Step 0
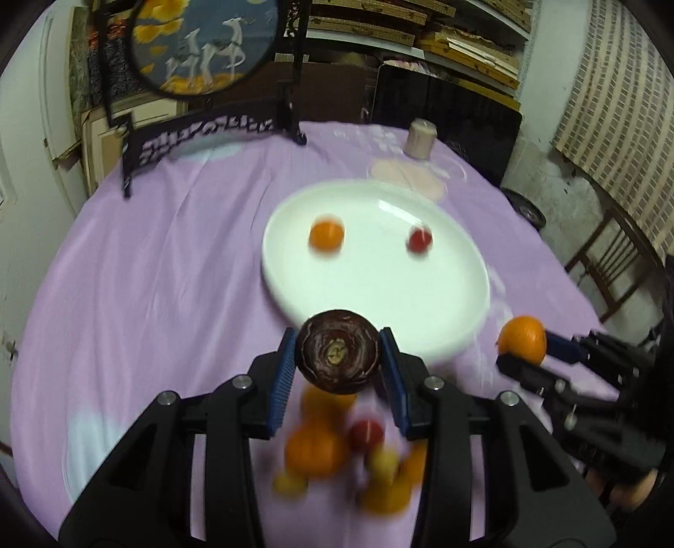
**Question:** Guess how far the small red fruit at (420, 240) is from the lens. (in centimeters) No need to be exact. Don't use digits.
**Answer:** Thirty centimetres

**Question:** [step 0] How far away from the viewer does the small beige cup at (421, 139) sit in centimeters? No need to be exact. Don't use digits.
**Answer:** Fifty-one centimetres

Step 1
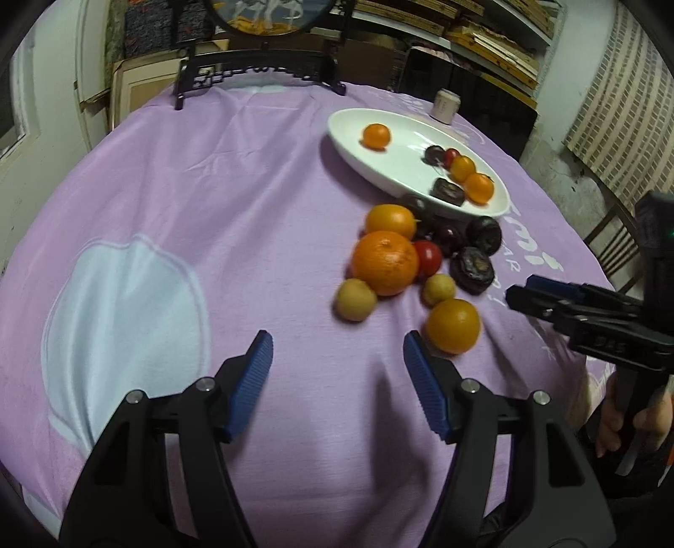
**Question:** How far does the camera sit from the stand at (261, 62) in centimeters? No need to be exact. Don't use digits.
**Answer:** Forty-two centimetres

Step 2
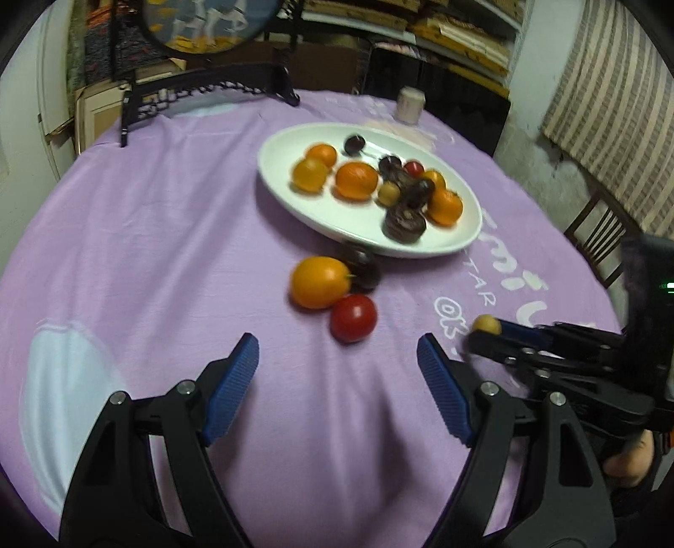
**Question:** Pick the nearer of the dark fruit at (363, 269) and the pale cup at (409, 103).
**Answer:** The dark fruit

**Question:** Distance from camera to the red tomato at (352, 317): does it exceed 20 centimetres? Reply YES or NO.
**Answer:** NO

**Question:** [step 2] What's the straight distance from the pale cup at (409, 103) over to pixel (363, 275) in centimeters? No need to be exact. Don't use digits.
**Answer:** Fifty-three centimetres

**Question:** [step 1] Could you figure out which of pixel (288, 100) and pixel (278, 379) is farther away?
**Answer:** Pixel (288, 100)

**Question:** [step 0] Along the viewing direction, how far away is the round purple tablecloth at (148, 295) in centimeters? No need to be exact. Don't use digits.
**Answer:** Twenty-two centimetres

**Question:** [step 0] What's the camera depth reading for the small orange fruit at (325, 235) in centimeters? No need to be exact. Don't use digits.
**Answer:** Twenty-seven centimetres

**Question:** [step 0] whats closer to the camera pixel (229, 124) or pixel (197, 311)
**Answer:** Pixel (197, 311)

